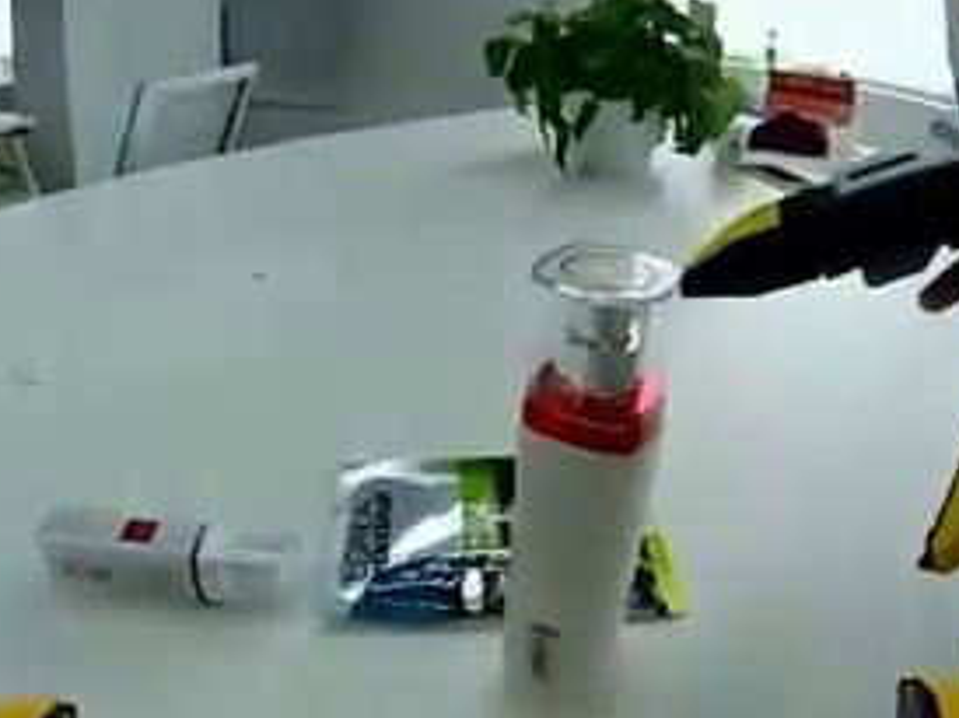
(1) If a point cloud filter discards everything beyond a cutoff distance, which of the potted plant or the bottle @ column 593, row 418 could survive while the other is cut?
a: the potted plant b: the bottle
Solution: b
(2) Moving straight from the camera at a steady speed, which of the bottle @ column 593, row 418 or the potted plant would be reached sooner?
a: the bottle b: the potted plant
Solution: a
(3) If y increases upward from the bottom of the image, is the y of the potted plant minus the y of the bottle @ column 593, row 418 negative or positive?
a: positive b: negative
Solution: a
